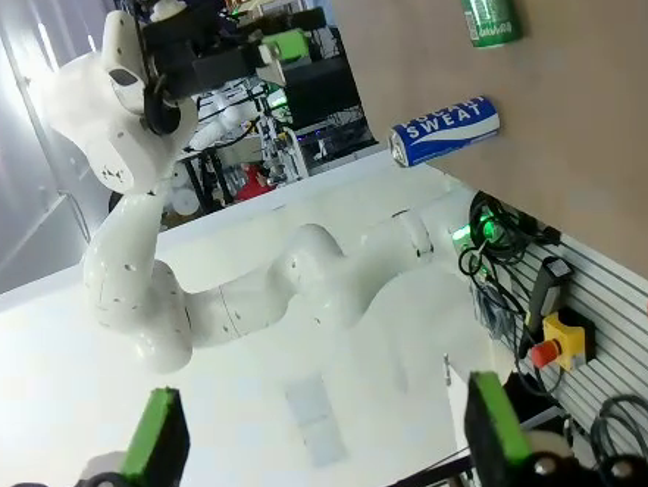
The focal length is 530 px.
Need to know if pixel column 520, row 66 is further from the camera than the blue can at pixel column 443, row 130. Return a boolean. false
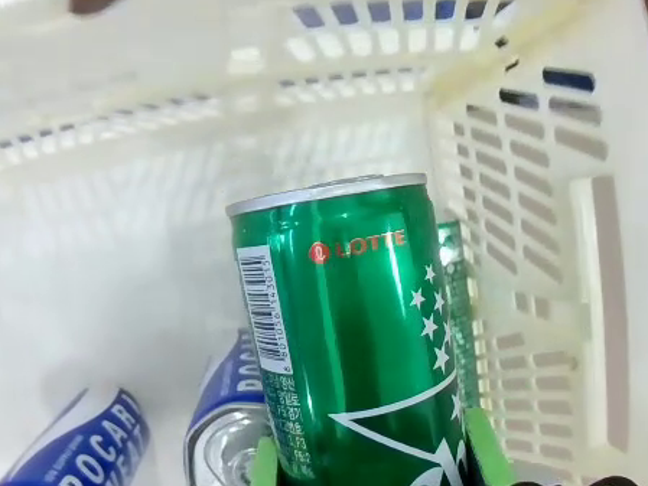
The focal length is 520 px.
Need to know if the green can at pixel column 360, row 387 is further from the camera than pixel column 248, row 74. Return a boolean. false
